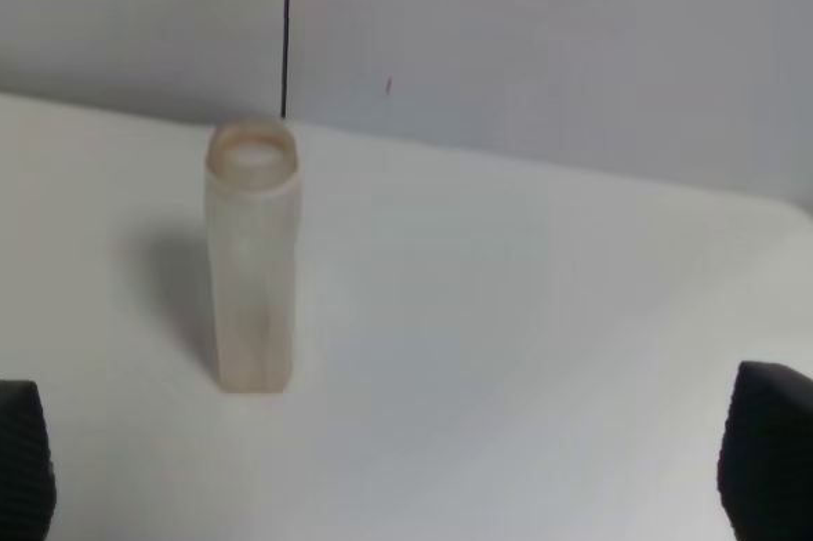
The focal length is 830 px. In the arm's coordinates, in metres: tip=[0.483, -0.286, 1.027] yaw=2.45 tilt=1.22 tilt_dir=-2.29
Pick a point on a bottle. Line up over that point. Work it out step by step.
Bottle: pixel (254, 254)
Spot straight below the gripper: below the picture
Offset right in the picture: about -0.041 m
Offset up in the picture: about 0.196 m
Picture right, in the arm's axes = (cos(yaw), sin(yaw)) = (cos(2.45), sin(2.45)) = (-0.770, 0.638)
Picture up, in the arm's axes = (-sin(yaw), cos(yaw)) = (-0.638, -0.770)
Move = offset right * picture right + offset up * picture up = -0.041 * (-0.770, 0.638) + 0.196 * (-0.638, -0.770) = (-0.093, -0.177) m
Target = tip + move = (0.483, -0.286) + (-0.093, -0.177) = (0.390, -0.463) m
Distance to move = sqrt((-0.093)^2 + (-0.177)^2) = 0.200 m
Already lined up (within 0.02 m)? 0.200 >= 0.02, so no
